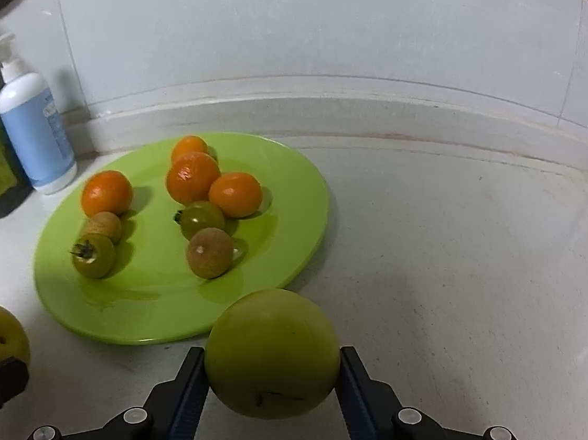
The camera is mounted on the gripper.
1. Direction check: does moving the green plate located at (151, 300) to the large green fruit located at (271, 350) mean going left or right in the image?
right
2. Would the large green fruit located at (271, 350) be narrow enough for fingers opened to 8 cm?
yes
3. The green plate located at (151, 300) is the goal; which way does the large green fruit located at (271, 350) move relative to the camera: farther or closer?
farther
